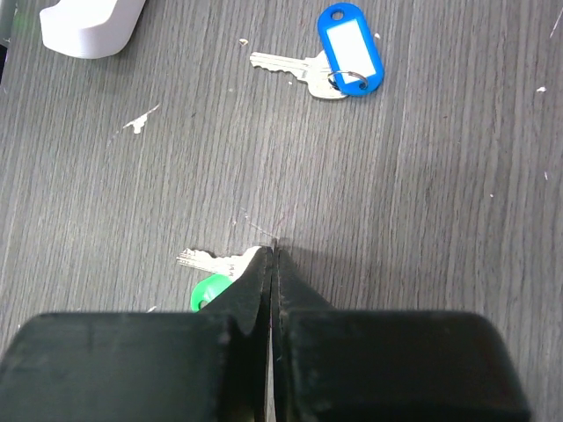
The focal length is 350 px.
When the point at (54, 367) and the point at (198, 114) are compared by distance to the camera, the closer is the point at (54, 367).
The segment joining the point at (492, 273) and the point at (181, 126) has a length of 15.8 cm.
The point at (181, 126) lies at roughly 17.7 cm from the camera.
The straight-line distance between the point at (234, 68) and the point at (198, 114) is 3.0 cm.
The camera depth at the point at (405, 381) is 3.1 cm.
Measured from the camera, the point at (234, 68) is 17.3 cm away.
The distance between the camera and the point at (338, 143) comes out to 15.9 cm.
